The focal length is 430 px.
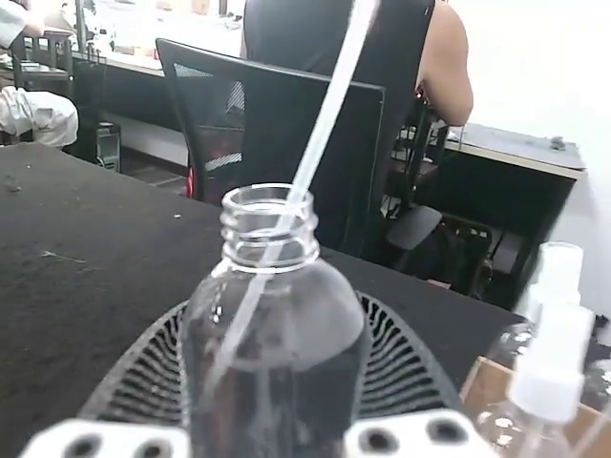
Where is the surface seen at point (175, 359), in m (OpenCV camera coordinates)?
(-0.029, 0.031, 0.100)

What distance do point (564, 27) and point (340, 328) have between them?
1681mm

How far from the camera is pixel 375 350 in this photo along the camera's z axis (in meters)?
0.10

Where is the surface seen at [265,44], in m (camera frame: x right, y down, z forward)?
(-0.068, -0.358, 0.864)

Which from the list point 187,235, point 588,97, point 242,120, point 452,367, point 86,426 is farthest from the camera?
point 588,97

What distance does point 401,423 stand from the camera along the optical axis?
78 millimetres

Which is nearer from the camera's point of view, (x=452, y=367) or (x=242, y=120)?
(x=452, y=367)

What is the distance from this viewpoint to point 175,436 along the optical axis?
76 millimetres

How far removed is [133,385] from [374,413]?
0.05m

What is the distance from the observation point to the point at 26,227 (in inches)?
16.45

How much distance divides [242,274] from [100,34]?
209.8cm

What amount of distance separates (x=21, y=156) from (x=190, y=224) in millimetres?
280

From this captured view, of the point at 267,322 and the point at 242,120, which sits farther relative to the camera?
the point at 242,120

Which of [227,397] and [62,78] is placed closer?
[227,397]

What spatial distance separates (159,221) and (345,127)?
1.444 ft

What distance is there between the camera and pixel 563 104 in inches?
56.66

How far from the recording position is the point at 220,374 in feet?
0.30

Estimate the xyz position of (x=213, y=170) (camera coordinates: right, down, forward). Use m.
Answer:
(-0.174, -0.108, 0.870)

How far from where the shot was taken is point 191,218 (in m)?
0.48

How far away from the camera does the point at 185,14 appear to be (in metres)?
1.93

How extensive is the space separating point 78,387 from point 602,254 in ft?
5.29

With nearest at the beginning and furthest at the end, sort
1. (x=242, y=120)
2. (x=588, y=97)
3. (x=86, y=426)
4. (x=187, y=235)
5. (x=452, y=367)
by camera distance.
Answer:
(x=86, y=426) < (x=452, y=367) < (x=187, y=235) < (x=242, y=120) < (x=588, y=97)

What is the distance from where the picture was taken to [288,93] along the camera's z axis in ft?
2.50
